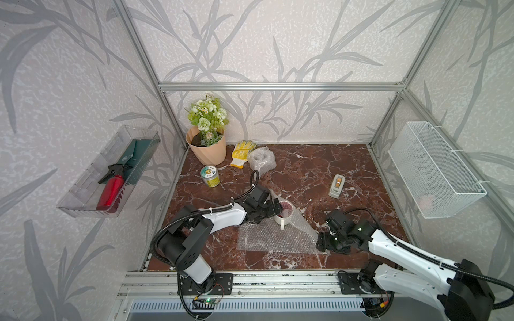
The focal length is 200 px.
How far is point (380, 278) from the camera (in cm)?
61.6
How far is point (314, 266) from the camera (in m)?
0.794
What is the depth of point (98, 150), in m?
0.653
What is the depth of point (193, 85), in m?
0.960
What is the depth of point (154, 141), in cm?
75.0
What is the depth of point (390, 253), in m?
0.515
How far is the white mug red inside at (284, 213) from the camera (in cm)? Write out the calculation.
Physical size ≈ 11.0 cm
Opposite edges: (280, 225), (288, 201)
Size in pixels = √((288 − 280)² + (225 − 201)²) = 25 px
Distance from the camera = focal length × physical size / size in pixels = 200 × 11.0 / 25 = 88.0 cm
